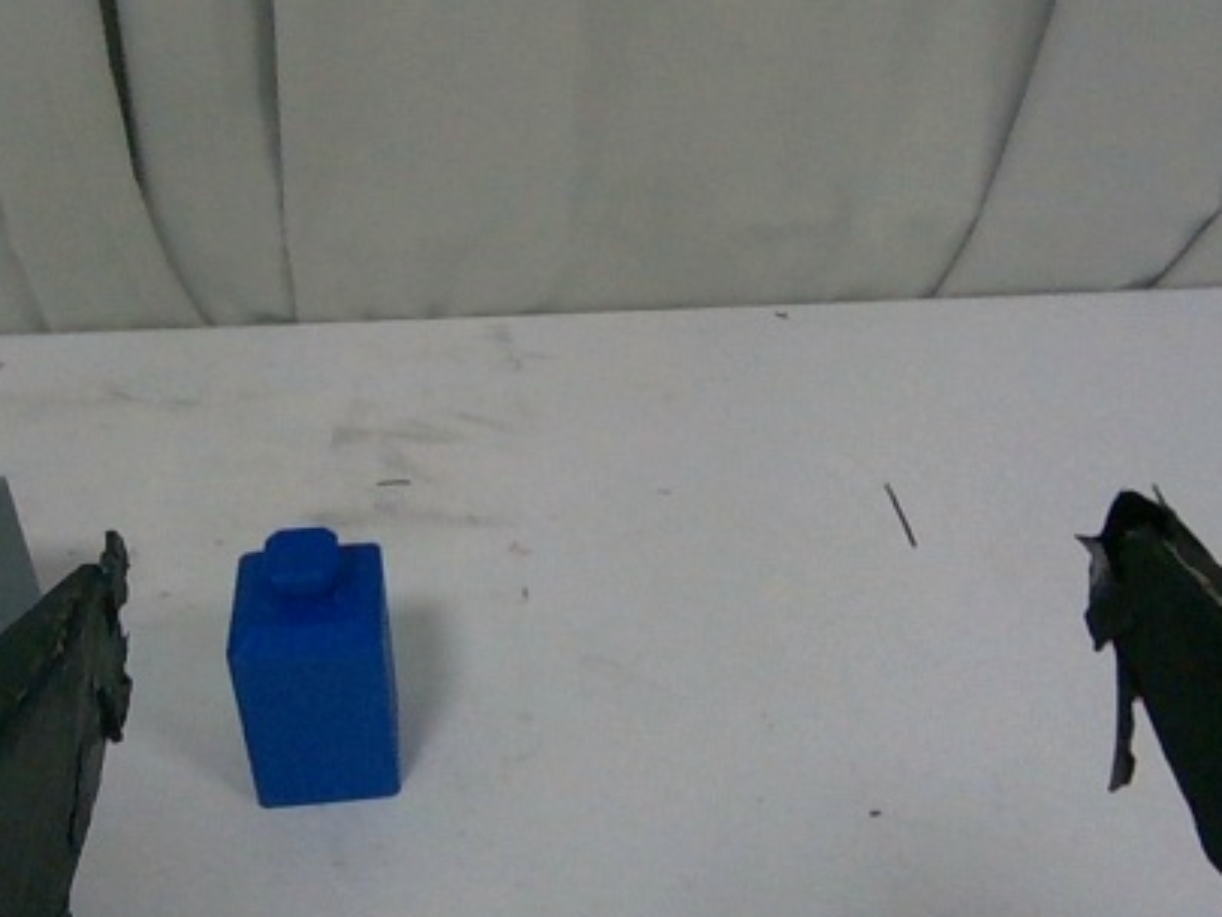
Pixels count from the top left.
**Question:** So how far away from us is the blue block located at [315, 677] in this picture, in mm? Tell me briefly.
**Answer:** The depth of the blue block located at [315, 677] is 349mm.

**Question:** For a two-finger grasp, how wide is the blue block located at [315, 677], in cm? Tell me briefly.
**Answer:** The blue block located at [315, 677] has a width of 4.6cm.

